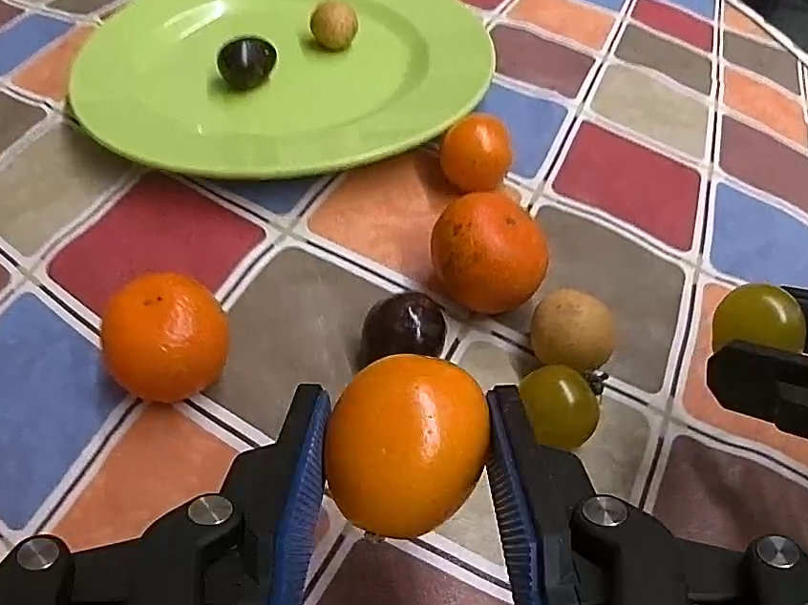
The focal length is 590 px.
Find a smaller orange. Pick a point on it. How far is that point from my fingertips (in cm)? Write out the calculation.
Where the fingertips would meet: pixel (405, 405), depth: about 13.1 cm
Smaller orange: pixel (476, 151), depth: about 22.7 cm
Ahead = object depth - fingertip depth = 22.7 - 13.1 = 9.6 cm
Right of the fingertips: about 2.8 cm
Down from the fingertips: about -7.4 cm
Distance = sqrt(ahead^2 + right^2 + down^2) = sqrt(9.6^2 + 2.8^2 + (-7.4)^2) = 12.4 cm
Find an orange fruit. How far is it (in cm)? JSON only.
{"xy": [409, 445], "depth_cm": 9.8}
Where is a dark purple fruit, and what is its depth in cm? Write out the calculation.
Pixel: (406, 327)
Opposite edges: (361, 333), (446, 320)
Size in pixels = sqrt((446 - 361)^2 + (333 - 320)^2) = 86 px
Physical size: about 2.6 cm
Distance = focal length * physical size / size in pixels = 590 * 2.6 / 86 = 17.8 cm
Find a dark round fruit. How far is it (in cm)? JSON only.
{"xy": [246, 63], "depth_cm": 26.1}
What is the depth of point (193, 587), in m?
0.06
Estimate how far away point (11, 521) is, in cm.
13.5
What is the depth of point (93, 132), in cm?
22.2
